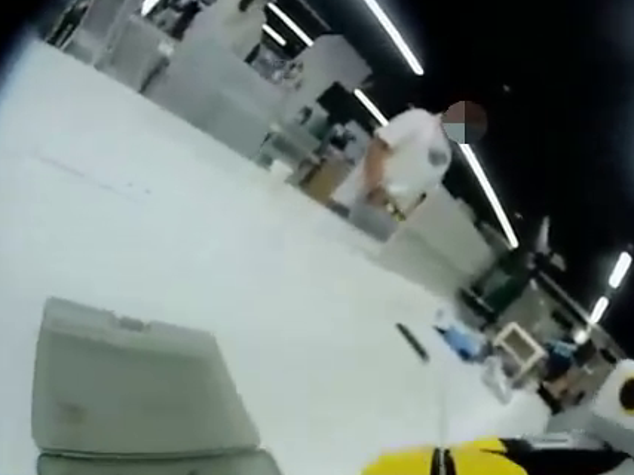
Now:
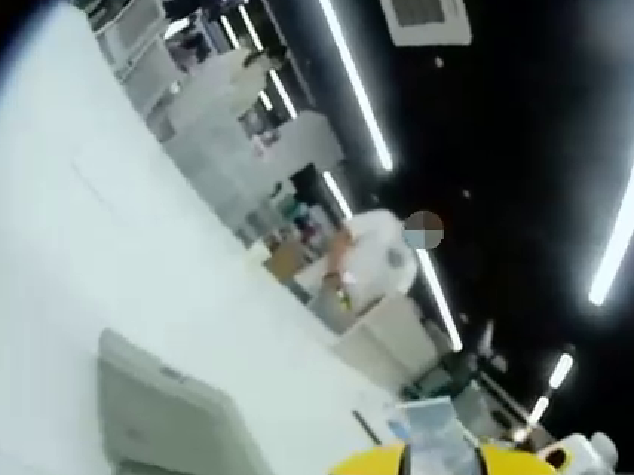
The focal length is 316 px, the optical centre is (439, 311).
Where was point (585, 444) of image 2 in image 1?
out of view
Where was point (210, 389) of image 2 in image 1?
[191, 335]
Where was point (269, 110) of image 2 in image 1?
[283, 44]
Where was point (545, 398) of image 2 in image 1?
[605, 298]
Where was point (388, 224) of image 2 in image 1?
[425, 124]
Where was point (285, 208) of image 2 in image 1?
[317, 130]
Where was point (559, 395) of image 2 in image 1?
[618, 295]
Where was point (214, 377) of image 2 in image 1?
[210, 317]
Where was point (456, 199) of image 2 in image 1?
[497, 95]
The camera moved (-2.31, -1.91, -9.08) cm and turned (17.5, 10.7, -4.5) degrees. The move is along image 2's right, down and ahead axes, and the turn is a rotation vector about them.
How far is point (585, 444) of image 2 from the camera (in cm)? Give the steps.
In image 1: out of view, so can't triangulate
Depth ≈ 23.4 cm
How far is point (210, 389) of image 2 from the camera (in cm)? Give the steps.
In image 1: (191, 335)
Lens distortion: too large to triangulate
Depth ≈ 24.3 cm
